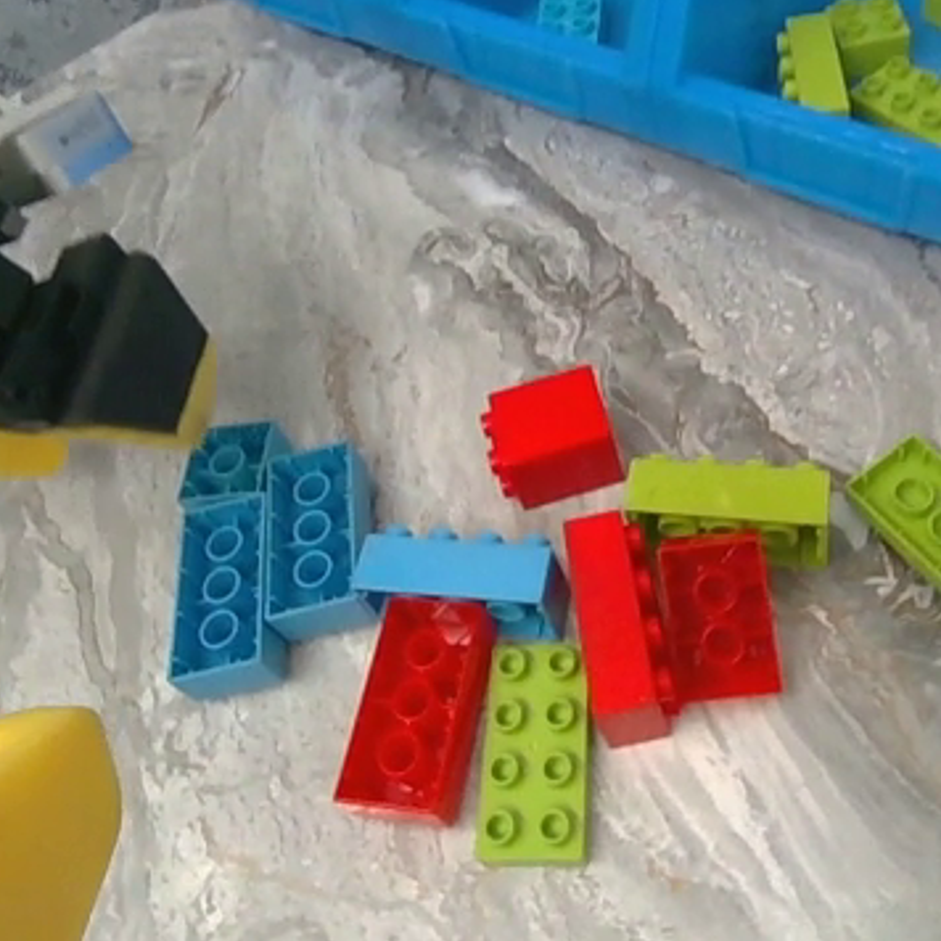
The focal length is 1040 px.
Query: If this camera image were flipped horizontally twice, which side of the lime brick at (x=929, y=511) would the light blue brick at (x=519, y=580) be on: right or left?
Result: left
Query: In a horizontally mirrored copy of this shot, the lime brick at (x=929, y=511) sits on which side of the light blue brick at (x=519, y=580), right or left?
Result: left
